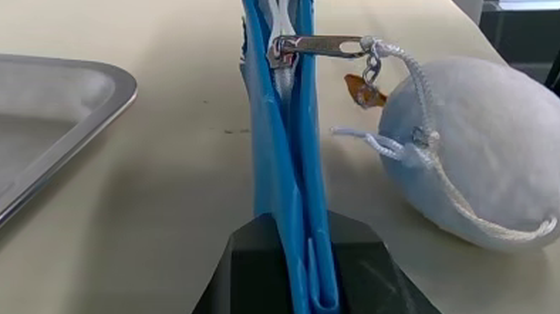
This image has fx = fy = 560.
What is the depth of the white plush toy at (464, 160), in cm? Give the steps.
Physical size ≈ 5.6 cm
Endpoints: (439, 227), (501, 66)
Size in the image = sqrt((501 - 439)^2 + (227 - 66)^2) = 173 px
Distance from the camera = focal length * physical size / size in the image = 560 * 5.6 / 173 = 18.1 cm
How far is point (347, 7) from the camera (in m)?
0.454
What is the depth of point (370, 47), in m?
0.118
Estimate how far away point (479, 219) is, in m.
0.166
